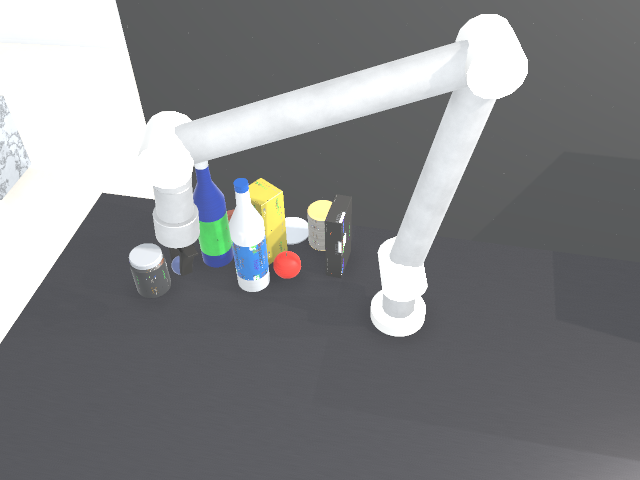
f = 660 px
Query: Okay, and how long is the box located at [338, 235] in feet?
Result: ~0.7 feet
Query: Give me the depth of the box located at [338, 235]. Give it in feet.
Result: ~4.8 feet
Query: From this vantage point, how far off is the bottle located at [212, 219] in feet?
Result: ~4.9 feet
